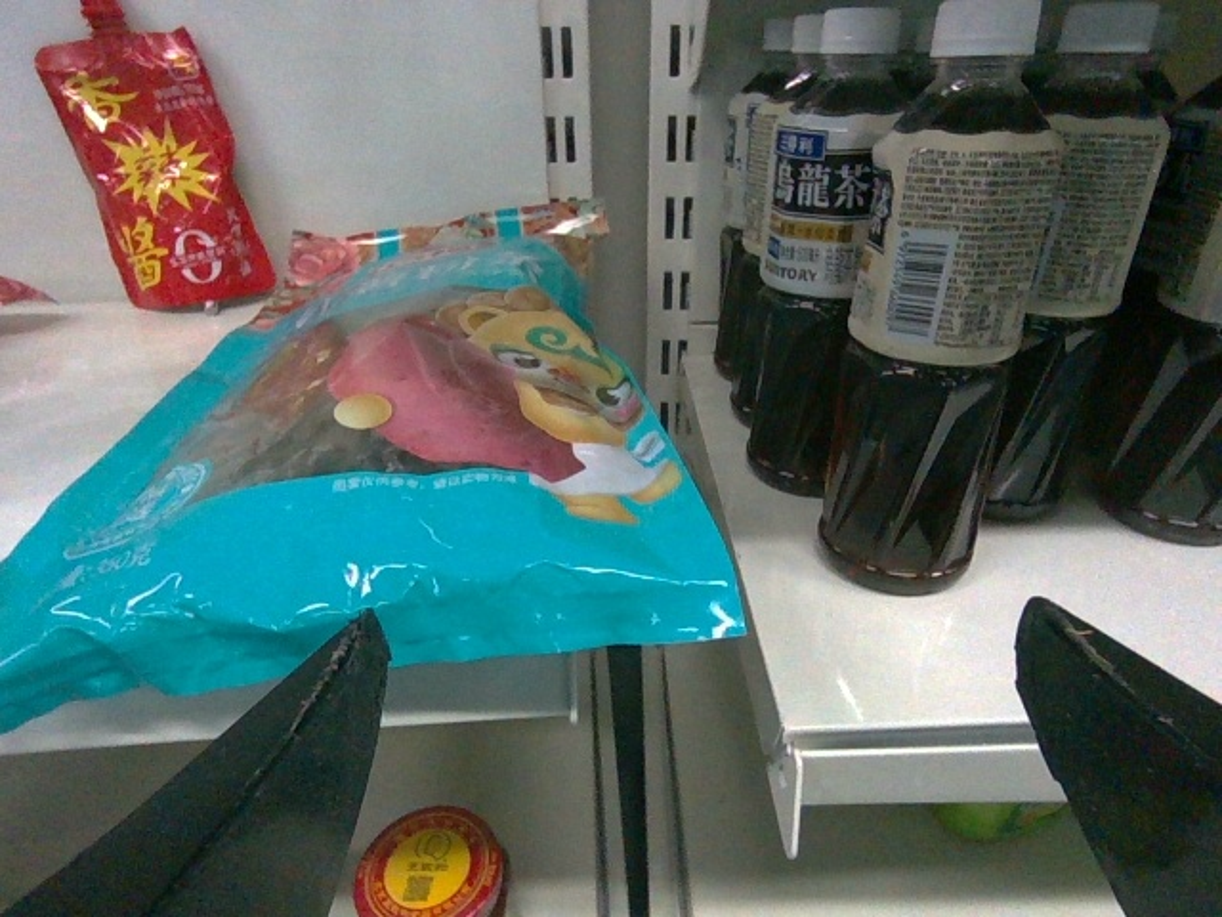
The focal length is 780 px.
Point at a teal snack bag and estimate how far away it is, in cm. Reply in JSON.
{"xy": [365, 497], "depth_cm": 22.1}
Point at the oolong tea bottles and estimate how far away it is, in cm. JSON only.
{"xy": [936, 308], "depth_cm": 25.8}
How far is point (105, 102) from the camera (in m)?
0.445
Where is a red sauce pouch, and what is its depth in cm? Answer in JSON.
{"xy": [155, 172], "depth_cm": 45.8}
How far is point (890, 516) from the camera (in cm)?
30.1
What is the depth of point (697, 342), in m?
0.559
